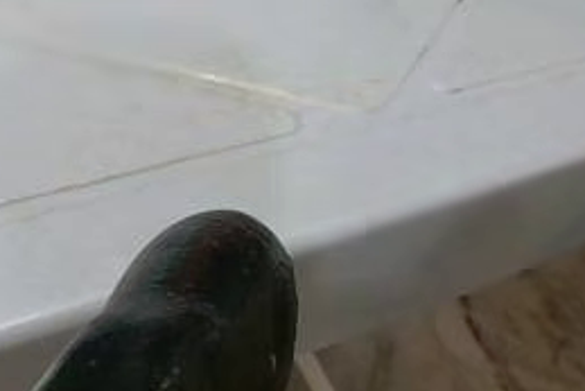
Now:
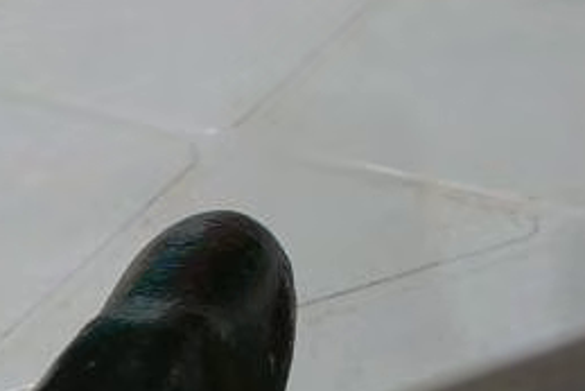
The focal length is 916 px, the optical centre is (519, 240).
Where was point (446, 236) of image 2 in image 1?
[196, 130]
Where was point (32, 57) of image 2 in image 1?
out of view
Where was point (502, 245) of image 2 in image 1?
[260, 141]
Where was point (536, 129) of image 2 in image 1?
[307, 22]
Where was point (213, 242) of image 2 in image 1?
on the gripper
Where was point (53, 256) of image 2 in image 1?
out of view
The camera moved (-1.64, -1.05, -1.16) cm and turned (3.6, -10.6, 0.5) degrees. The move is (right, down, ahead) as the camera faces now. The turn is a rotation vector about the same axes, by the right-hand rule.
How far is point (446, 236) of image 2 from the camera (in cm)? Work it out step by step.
In image 1: (196, 130)
Lens distortion: small
Without the rotation = (196, 130) rotated by (-3.6, 10.6, -0.5) degrees = (377, 194)
Parallax in x = 377 - 446 = -69 px
Pixels from centre = 377 - 519 = -142 px
Depth = (focal length * move right - pixels from centre * move ahead) / parallax = (916 * (-1.64) - (-142) * (-1.16)) / (-69) = (-1502.24 - 164.72) / (-69) = -1666.96 / (-69) = 24.2 cm
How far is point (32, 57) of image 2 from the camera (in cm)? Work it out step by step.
In image 1: out of view, so can't triangulate
Estimated depth ~ 28.3 cm
